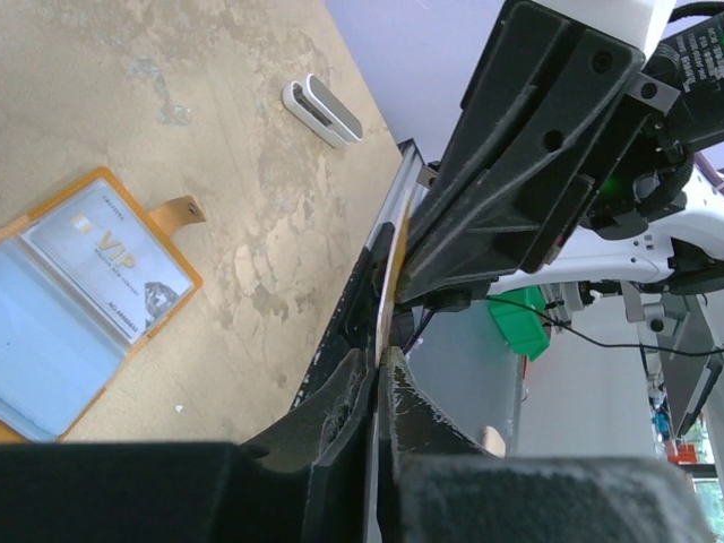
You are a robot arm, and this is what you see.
Depth reading at the surface at <180, 391> in centimetres? Digits only.

35.7

Depth reading at the surface at <23, 431> in centimetres? Digits only.

26.4

Depth reading at the surface at <329, 199> in centimetres? Digits only.

57.1

Depth reading at the surface at <227, 147> in centimetres? Digits only.

44.6

